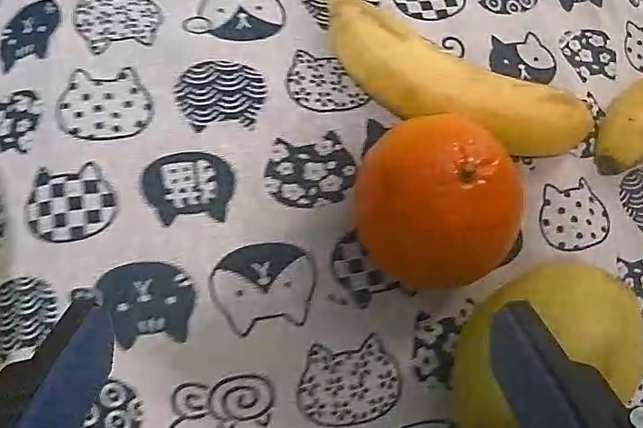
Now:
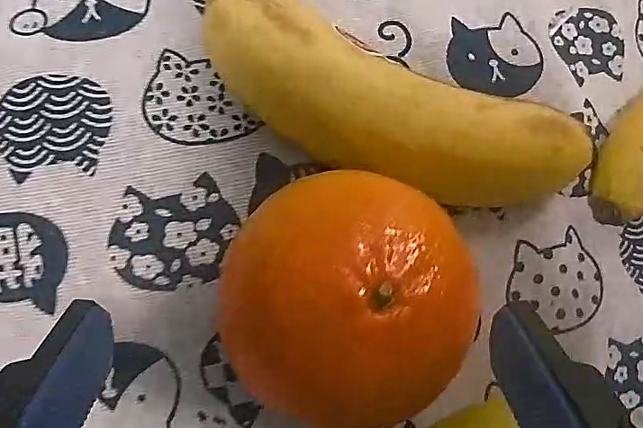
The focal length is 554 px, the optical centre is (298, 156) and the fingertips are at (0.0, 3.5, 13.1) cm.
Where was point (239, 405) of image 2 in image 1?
[358, 290]
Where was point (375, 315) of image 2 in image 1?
[465, 188]
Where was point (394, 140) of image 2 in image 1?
[462, 103]
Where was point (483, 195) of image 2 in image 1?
[520, 147]
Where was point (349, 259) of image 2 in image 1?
[447, 156]
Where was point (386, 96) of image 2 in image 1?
[456, 76]
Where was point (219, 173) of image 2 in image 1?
[341, 131]
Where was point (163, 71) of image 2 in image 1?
[298, 63]
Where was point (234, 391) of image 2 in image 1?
[355, 280]
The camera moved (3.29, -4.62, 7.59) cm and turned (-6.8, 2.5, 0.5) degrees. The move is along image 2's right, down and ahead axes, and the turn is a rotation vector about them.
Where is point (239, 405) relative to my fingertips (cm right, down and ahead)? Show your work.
Match in image 1: (358, 290)
Lens distortion: too large to triangulate
Depth by eye ≈ 15.3 cm
Right of the camera ≈ -1.8 cm
Down from the camera ≈ 7.4 cm
Offset = (right, down, depth) - fingertips = (-1.8, 7.4, 15.3) - (0.0, 3.5, 13.1) = (-1.8, 3.9, 2.2) cm
Would the fingertips close on that exact spot? no
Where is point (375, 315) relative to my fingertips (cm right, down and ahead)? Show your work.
Match in image 1: (465, 188)
Lens distortion: small
With the camera's turn undone = (465, 188) rotated by (6.8, -2.5, -0.5) degrees = (439, 121)
Disparity in y = 121 - 315 = -194 px
Pixels from centre = 121 - 156 = -35 px
Depth = (focal length * move down - pixels from centre * move ahead) / disparity = (554 * (-4.62) - (-35) * 7.59) / (-194) = (-2559.48 - (-265.65)) / (-194) = -2293.83 / (-194) = 11.8 cm
Right of the camera = (x - centre x) * depth / focal length = (375 - 298) * 11.8 / 554 = 1.6 cm
Down from the camera = (y - centre y) * depth / focal length = (315 - 156) * 11.8 / 554 = 3.4 cm
Offset = (right, down, depth) - fingertips = (1.6, 3.4, 11.8) - (0.0, 3.5, 13.1) = (1.6, -0.1, -1.3) cm
Would the fingertips close on that exact spot? yes
